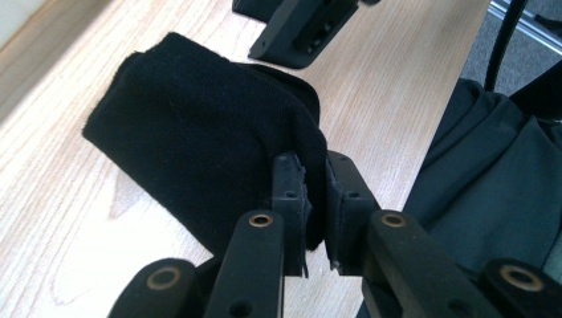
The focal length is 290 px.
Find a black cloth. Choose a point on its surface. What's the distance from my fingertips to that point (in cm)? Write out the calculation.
Where the fingertips would meet: pixel (305, 178), depth ≈ 11.4 cm
Black cloth: pixel (198, 115), depth ≈ 8.5 cm
Ahead = object depth − fingertip depth = 8.5 − 11.4 = -2.9 cm
Right of the fingertips ≈ -3.4 cm
Down from the fingertips ≈ -2.0 cm
Total distance = √(ahead² + right² + down²) = √((-2.9)² + (-3.4)² + (-2.0)²) = 4.9 cm
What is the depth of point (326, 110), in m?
0.163
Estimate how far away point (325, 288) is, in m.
0.144
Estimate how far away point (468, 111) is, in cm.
24.4
